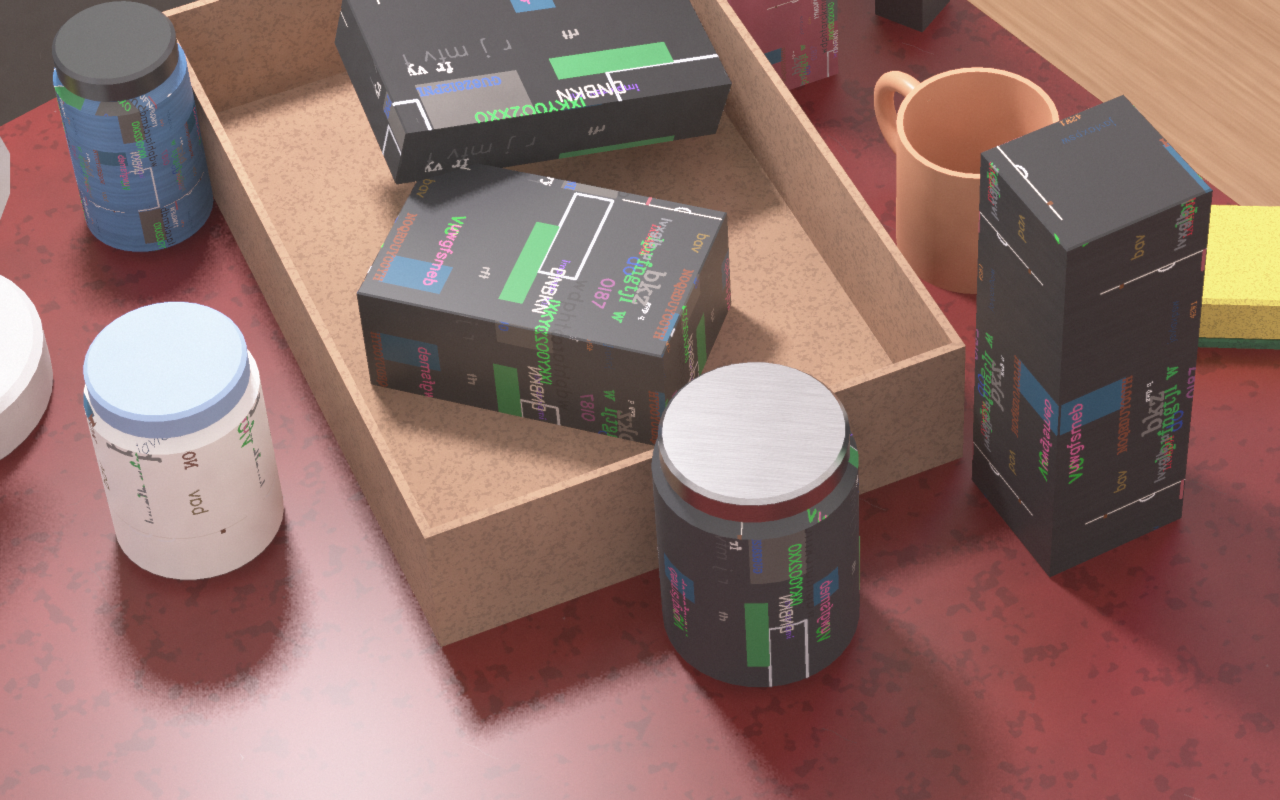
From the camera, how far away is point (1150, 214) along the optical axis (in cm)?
143.4

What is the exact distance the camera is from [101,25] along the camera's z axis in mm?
1686

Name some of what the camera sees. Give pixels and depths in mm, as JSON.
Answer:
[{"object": "box", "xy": [1087, 331], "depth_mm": 1465}]

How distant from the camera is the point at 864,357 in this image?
1.669 m

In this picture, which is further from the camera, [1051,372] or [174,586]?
[174,586]

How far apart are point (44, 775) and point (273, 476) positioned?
171 millimetres

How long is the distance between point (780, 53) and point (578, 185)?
6.64 inches

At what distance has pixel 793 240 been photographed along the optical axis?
5.658 feet

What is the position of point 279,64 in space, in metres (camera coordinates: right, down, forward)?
(-0.185, -0.172, 1.803)

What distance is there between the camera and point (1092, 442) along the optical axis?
152.1 centimetres

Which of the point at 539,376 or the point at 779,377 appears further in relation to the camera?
the point at 539,376

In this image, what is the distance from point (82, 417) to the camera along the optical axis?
5.489 feet

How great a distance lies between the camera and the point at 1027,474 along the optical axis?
1552mm

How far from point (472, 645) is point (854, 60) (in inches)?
16.58

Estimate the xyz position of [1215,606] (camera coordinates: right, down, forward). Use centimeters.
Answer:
(25.6, 9.2, 156.0)

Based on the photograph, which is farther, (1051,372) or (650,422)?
(650,422)

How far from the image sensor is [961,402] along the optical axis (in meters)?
1.599

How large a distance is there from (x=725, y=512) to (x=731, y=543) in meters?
0.016
